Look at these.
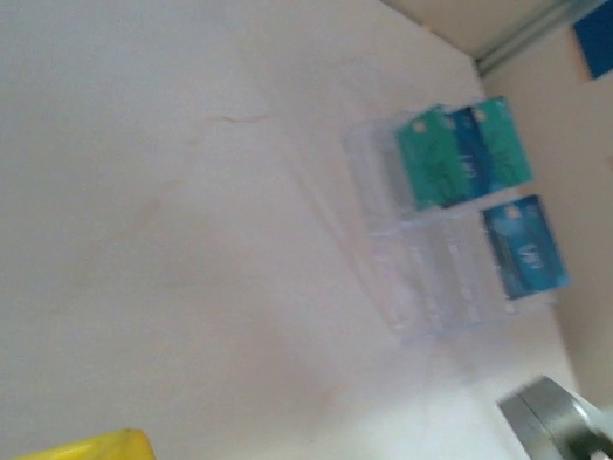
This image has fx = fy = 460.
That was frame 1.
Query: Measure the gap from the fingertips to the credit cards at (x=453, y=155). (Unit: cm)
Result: 34.9 centimetres
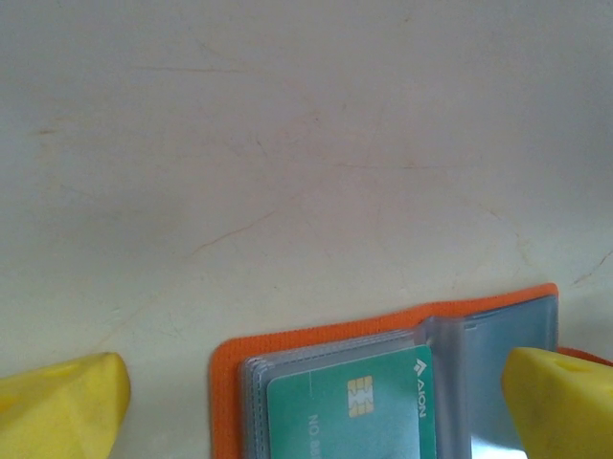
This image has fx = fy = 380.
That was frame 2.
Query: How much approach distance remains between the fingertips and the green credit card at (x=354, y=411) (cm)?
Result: 0.5 centimetres
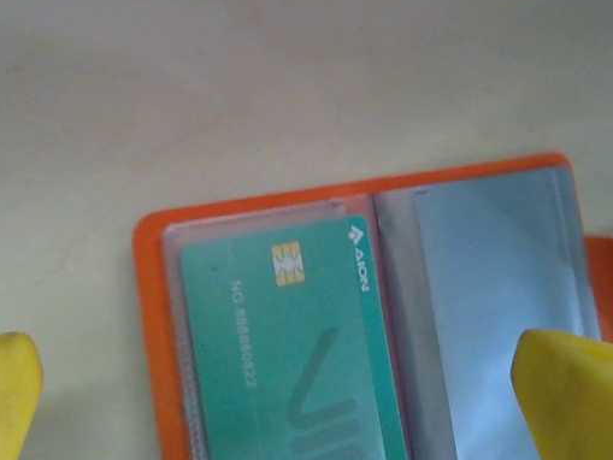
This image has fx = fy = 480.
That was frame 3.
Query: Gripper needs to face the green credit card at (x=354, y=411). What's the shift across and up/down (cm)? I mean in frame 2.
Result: 1.2 centimetres right; 2.2 centimetres down
